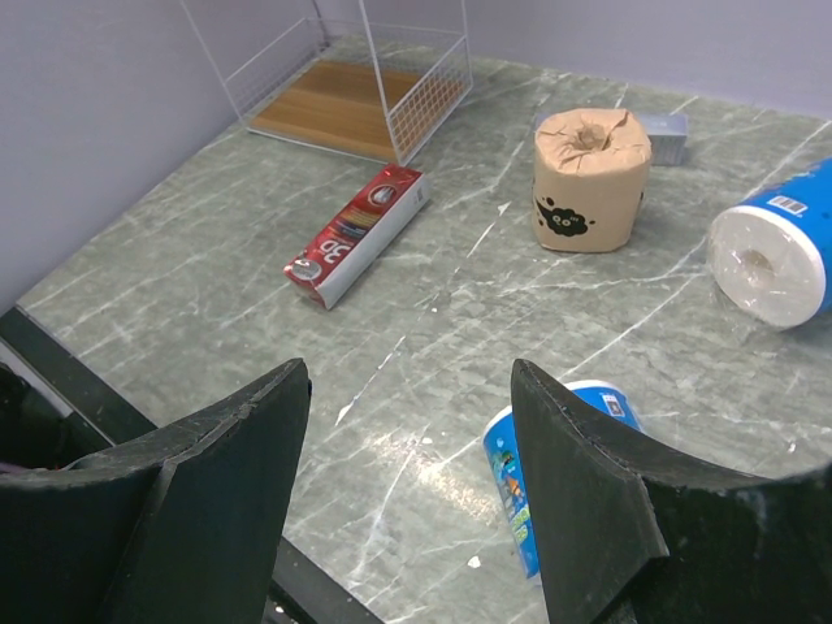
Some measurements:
The physical width of the tan roll at (593,155) comes out to 10.2 cm.
The segment joining the blue-and-white paper towel roll at (770,250) and the tan roll at (593,155) has a length of 16.6 cm.
The depth of the tan roll at (593,155) is 46.6 cm.
In this image, the depth of the blue-and-white paper towel roll at (770,250) is roughly 40.7 cm.
